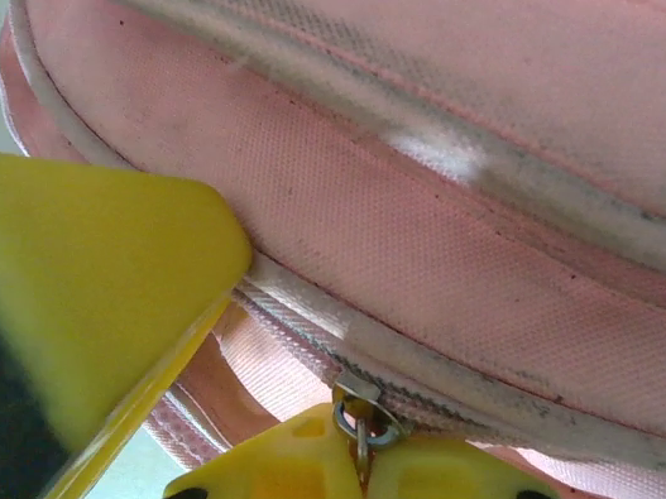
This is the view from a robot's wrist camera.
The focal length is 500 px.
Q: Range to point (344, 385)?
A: 3.1 in, roughly.
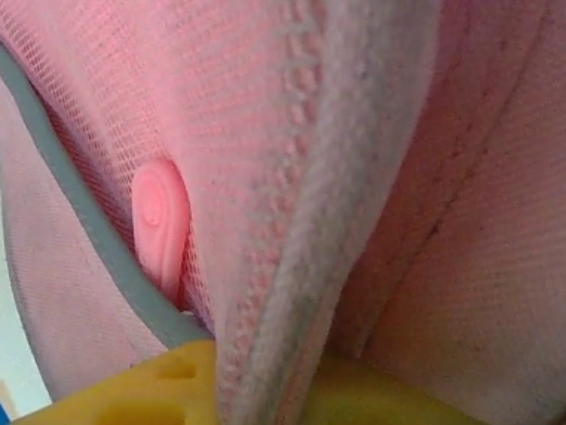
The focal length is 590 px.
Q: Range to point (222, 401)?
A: 2.9 in, roughly.
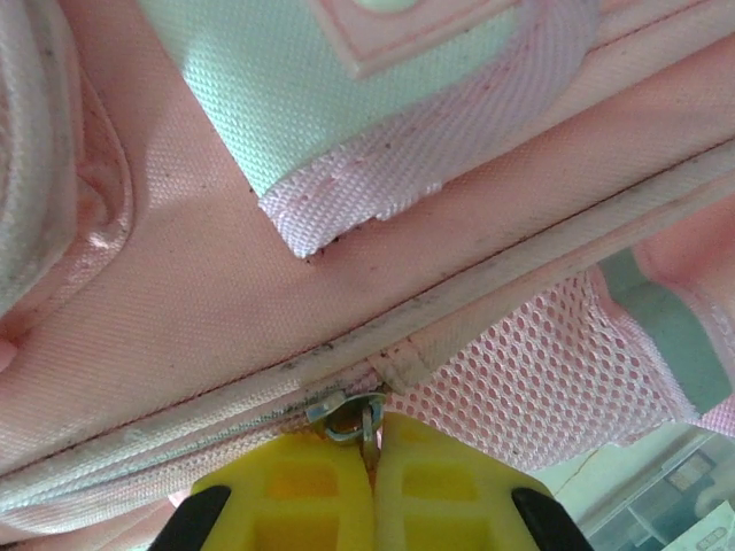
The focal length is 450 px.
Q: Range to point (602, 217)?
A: 3.0 in, roughly.
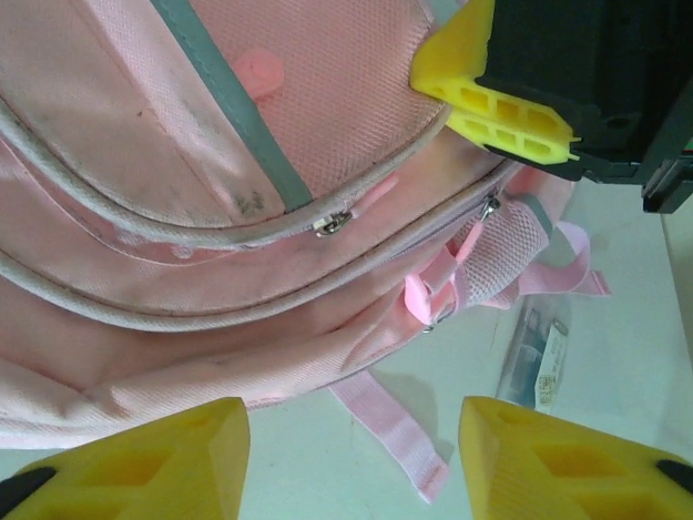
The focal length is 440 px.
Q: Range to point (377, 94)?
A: 6.1 in, roughly.
